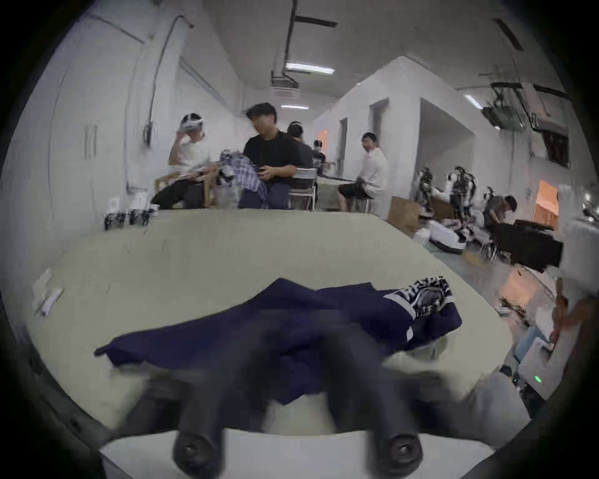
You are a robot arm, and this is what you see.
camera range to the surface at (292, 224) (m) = 0.9
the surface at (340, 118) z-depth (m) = 4.7
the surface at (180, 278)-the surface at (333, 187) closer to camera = surface at (180, 278)
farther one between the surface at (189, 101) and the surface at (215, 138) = surface at (215, 138)
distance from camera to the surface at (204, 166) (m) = 1.4
